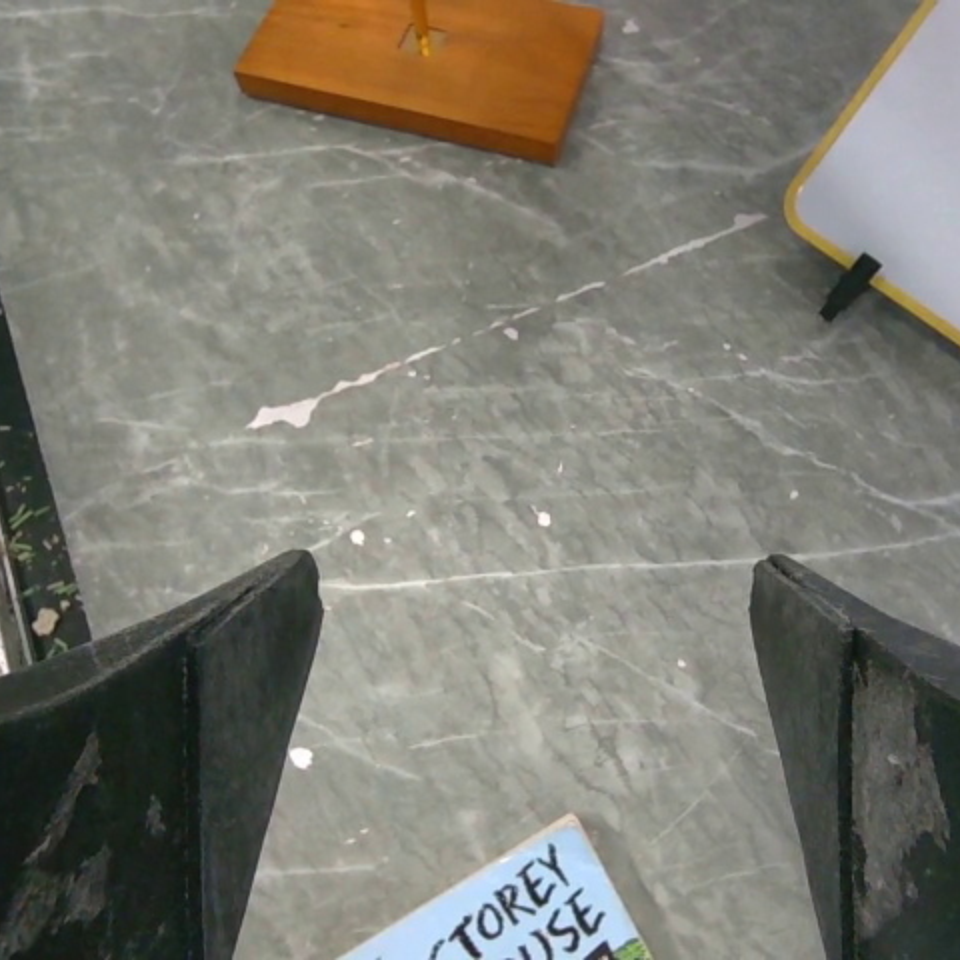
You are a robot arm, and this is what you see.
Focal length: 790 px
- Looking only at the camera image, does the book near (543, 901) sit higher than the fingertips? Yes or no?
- no
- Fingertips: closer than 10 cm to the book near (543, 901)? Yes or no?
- no
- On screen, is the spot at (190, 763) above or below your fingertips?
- below
